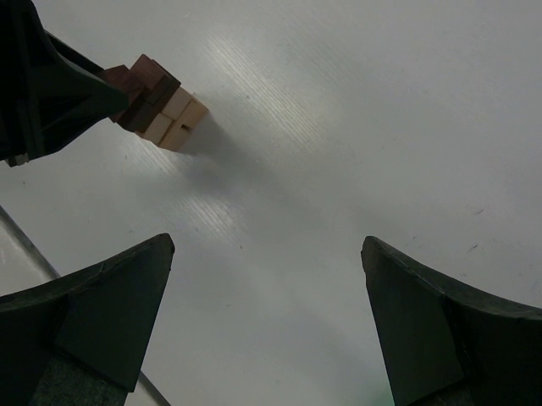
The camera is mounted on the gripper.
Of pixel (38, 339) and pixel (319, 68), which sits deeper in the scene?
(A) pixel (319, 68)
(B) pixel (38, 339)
A
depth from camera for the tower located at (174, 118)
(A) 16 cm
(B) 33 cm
B
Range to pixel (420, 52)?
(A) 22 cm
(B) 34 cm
B
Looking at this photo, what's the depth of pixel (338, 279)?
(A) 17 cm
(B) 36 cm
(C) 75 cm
B
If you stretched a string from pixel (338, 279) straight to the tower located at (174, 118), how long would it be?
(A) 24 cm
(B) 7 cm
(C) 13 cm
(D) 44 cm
A
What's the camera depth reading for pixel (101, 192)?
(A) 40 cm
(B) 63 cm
A
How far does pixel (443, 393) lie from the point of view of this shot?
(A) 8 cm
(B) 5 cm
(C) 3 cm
A
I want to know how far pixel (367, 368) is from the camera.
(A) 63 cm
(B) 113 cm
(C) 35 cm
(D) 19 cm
C
